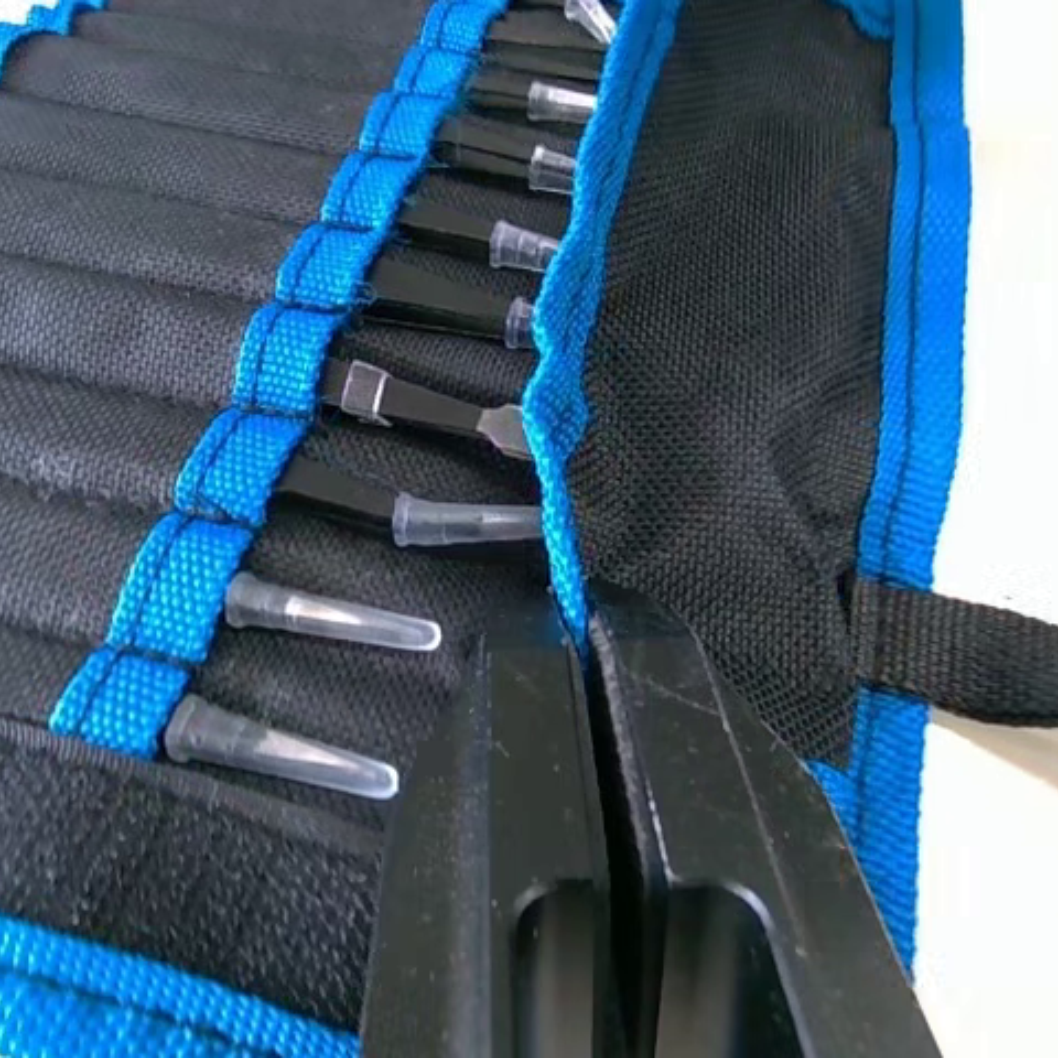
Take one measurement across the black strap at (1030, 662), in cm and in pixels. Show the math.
True span ≈ 1.2 cm
Edge pixels: (1011, 723), (1043, 622)
Span in the image = √((1043 - 1011)² + (723 - 622)²) = 106 px
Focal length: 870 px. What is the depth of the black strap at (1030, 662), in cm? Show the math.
Distance from the camera = focal length × true span / span in the image = 870 × 1.2 / 106 = 9.8 cm
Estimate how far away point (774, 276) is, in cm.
12.7
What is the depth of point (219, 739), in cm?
9.2
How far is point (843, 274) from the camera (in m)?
0.131
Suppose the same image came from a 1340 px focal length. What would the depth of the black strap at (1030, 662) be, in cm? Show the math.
Distance from the camera = focal length × true span / span in the image = 1340 × 1.2 / 106 = 15.2 cm
